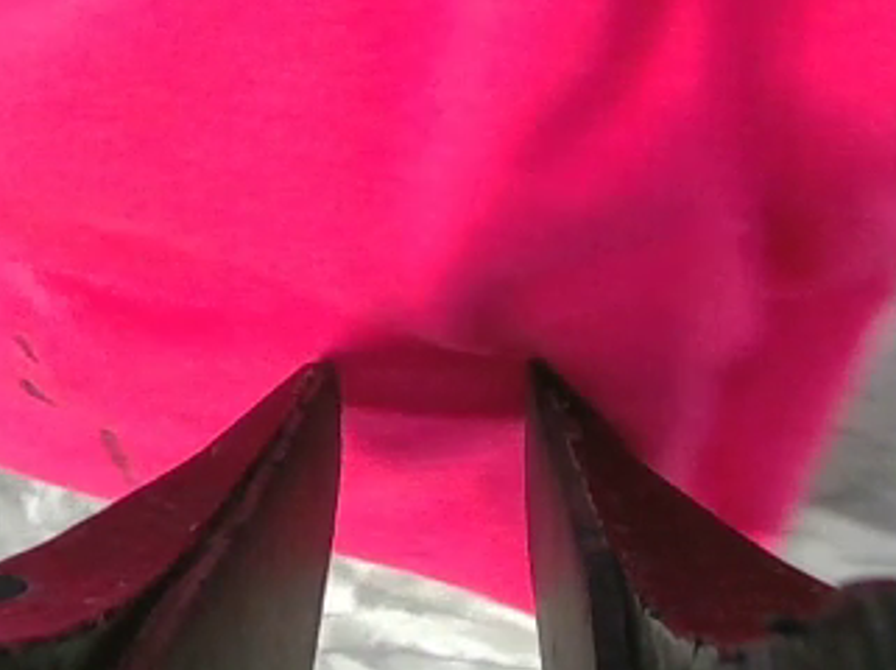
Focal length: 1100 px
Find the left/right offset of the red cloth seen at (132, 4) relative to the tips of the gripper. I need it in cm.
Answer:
Something like 3.1 cm to the left.
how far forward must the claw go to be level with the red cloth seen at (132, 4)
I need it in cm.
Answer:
The red cloth seen at (132, 4): 1.6 cm.
